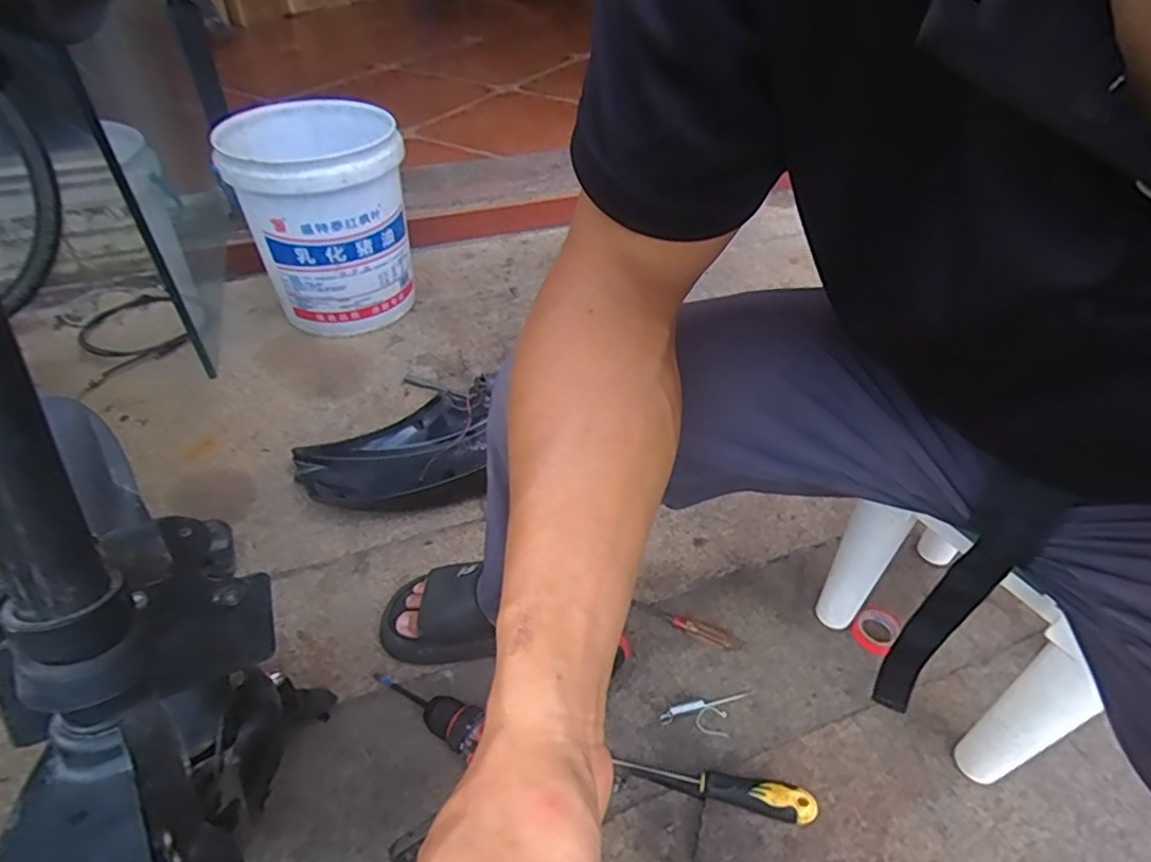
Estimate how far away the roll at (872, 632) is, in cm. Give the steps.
Edges: (854, 619), (894, 642)
Real size ≈ 5.5 cm
Size in pixels = √((894 − 854)² + (642 − 619)²) = 46 px
Focal length ≈ 630 px
Depth = focal length × real size / size in pixels = 630 × 5.5 / 46 = 75.3 cm
